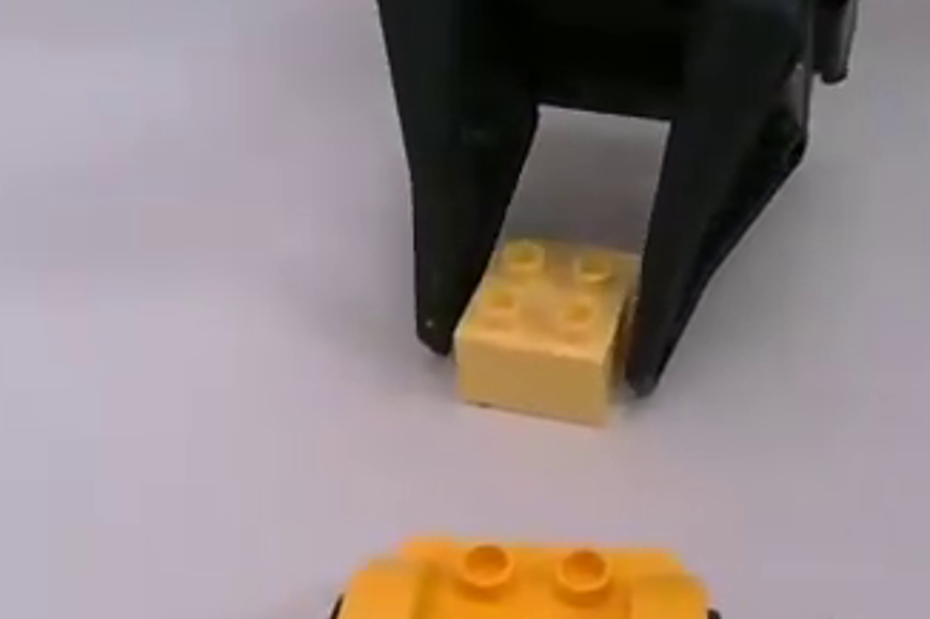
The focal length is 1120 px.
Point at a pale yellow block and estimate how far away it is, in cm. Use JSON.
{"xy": [540, 335], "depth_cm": 23.0}
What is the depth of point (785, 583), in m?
0.210
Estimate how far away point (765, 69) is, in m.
0.212
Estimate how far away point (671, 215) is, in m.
0.222
